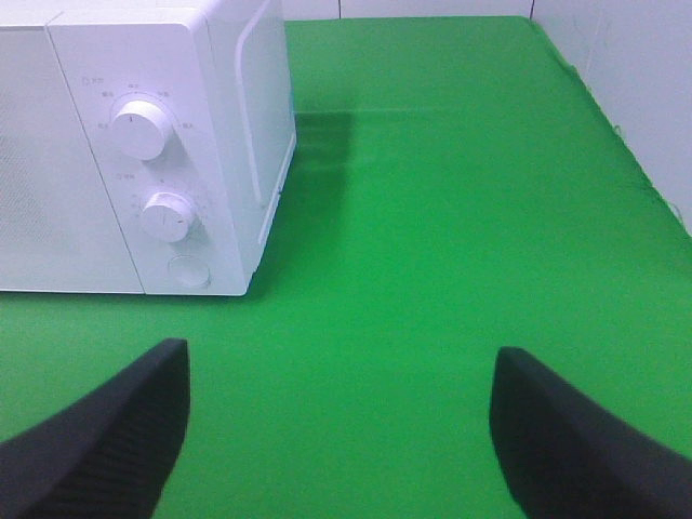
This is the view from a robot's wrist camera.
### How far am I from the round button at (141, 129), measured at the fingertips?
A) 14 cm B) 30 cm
B) 30 cm

